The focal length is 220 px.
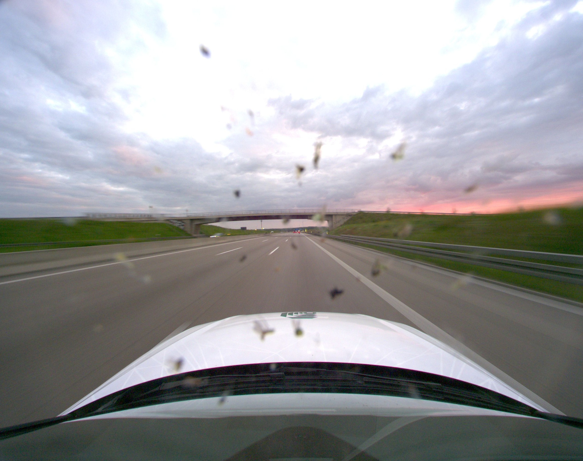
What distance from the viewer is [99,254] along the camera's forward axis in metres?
11.3

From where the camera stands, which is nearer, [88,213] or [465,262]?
[465,262]

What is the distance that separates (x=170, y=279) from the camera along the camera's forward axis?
715 centimetres

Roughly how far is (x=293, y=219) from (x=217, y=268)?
63.3 m

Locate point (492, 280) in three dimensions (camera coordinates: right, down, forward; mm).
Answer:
(5497, 1402, 6081)

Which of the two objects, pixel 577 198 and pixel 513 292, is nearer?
pixel 513 292

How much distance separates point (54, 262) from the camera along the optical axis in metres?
9.18

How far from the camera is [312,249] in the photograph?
17865mm

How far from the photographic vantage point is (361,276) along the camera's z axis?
23.2 ft

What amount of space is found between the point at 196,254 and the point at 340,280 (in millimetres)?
11014

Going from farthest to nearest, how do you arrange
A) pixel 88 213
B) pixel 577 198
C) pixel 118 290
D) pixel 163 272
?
pixel 88 213
pixel 577 198
pixel 163 272
pixel 118 290

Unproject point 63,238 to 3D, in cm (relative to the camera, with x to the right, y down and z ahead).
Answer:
(-3273, 125, 3078)

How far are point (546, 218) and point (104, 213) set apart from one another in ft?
196

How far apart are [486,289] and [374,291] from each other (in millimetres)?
2749

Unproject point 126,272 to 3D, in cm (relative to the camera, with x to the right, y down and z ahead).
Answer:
(-652, 163, 840)

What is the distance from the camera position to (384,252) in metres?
13.9

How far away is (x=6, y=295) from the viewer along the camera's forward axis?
5.38m

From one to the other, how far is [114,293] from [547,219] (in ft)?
54.5

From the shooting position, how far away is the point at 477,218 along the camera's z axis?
14217 mm

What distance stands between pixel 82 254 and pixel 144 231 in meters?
45.0

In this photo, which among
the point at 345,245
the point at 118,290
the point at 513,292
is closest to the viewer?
the point at 513,292

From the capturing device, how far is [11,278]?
7.39 meters

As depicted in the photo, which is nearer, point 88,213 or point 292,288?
point 292,288
